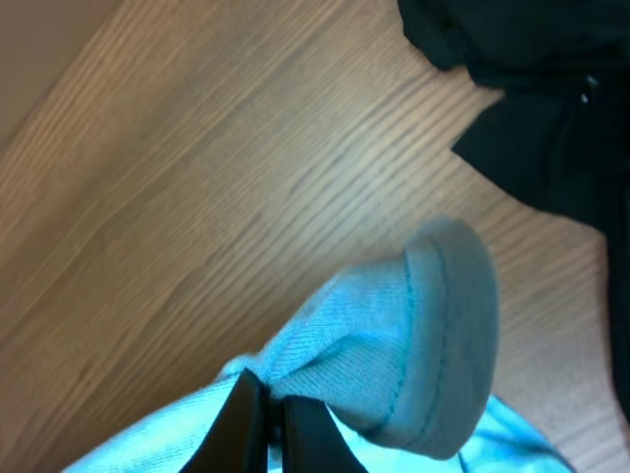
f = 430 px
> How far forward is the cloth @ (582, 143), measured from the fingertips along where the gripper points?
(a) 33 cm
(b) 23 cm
(b)
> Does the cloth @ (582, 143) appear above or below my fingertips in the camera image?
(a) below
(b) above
(b)
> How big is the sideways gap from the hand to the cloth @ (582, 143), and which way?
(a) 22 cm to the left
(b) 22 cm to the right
(b)
